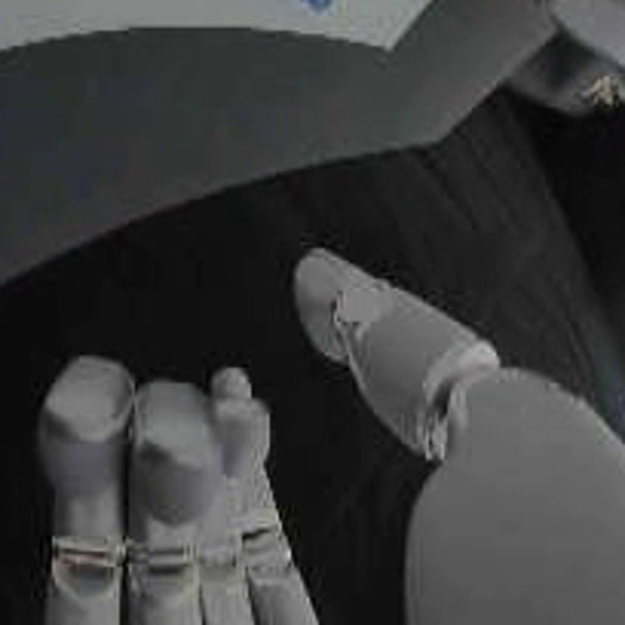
Input: In this picture, how far from the camera is point (359, 1)?
Output: Point (359, 1) sits about 29.2 centimeters away.
Input: Find the difference in distance from the camera, point (427, 114) versus point (537, 16).
Output: Just about 13.5 centimeters.
Input: Who's closer to the camera, point (338, 142) or point (105, 71)?
Output: Going with point (105, 71).
